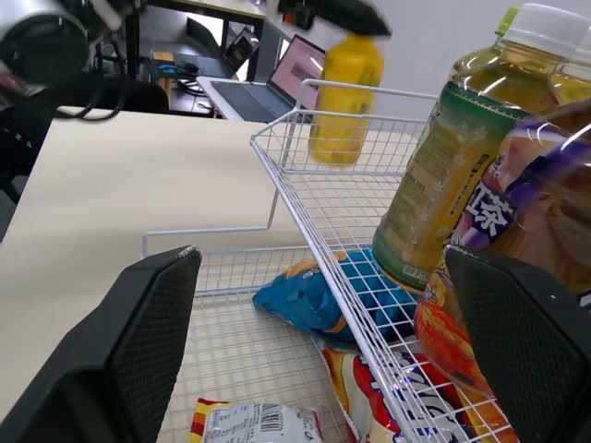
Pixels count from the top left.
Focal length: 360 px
The surface at [379, 275] lies at roughly 25.2 centimetres from the camera.
In this image, the depth of the surface at [574, 304] is roughly 6.7 centimetres.
The image puts the surface at [244, 225] at a depth of 46.8 centimetres.
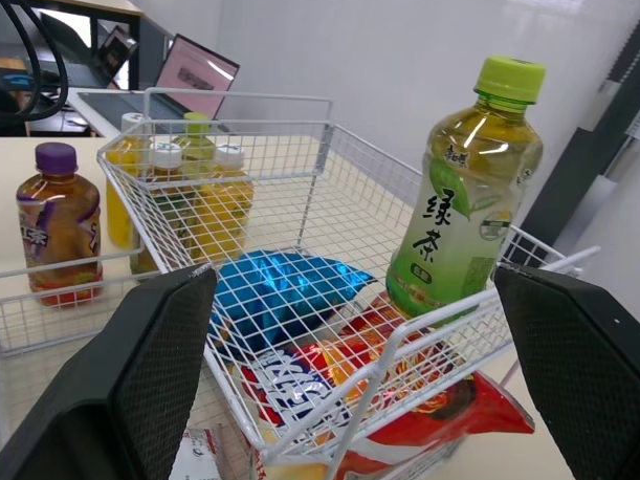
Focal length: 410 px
The surface at [507, 212] lies at roughly 22.2 centimetres from the camera.
In this image, the depth of the surface at [622, 34] is roughly 61.0 centimetres.
The image puts the surface at [590, 184] at a depth of 65.6 centimetres.
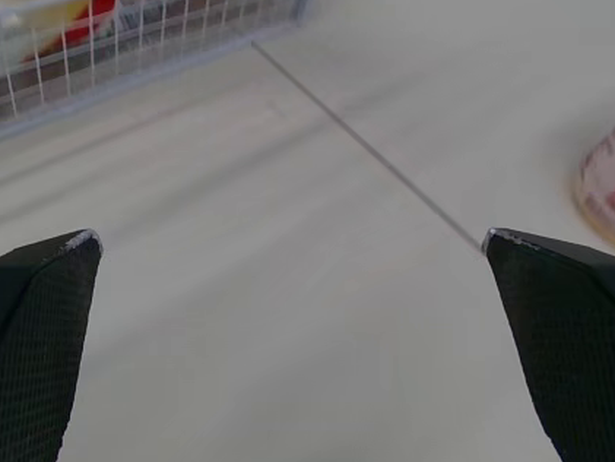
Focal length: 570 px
The surface at [447, 214] lies at roughly 29.7 centimetres from the camera.
In this image, the depth of the surface at [605, 345] is roughly 7.5 centimetres.
The image puts the surface at [189, 149] at a depth of 27.8 centimetres.
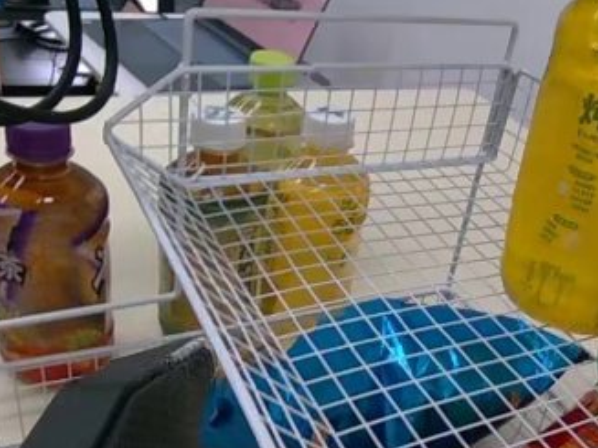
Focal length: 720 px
The surface at [222, 147] lies at roughly 36.7 centimetres from the camera.
In this image, the depth of the surface at [436, 359] is roughly 30.9 centimetres.
The image puts the surface at [344, 224] at a depth of 42.1 centimetres.
